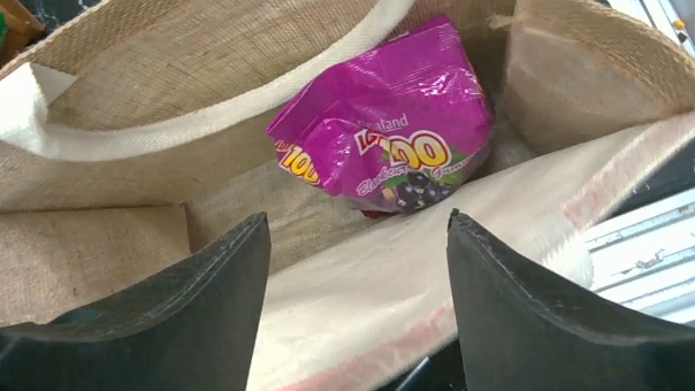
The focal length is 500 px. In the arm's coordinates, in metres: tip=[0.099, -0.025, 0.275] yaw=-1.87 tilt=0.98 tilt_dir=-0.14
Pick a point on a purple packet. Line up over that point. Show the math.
Purple packet: at (381, 129)
Spot straight below the gripper: (420, 214)
Error right in the picture ≈ -0.018 m
Error up in the picture ≈ 0.050 m
Picture right, in the arm's axes = (cos(yaw), sin(yaw)) = (cos(-1.87), sin(-1.87)) = (-0.295, -0.956)
Picture up, in the arm's axes = (-sin(yaw), cos(yaw)) = (0.956, -0.295)
Move = error right × picture right + error up × picture up = -0.018 × (-0.295, -0.956) + 0.050 × (0.956, -0.295) = (0.053, 0.002) m
Goal = tip + move = (0.099, -0.025) + (0.053, 0.002) = (0.152, -0.023) m
Length of the move = √(0.053² + 0.002²) = 0.053 m
Lined up before moving (within 0.02 m)? 0.053 ≥ 0.02, so no
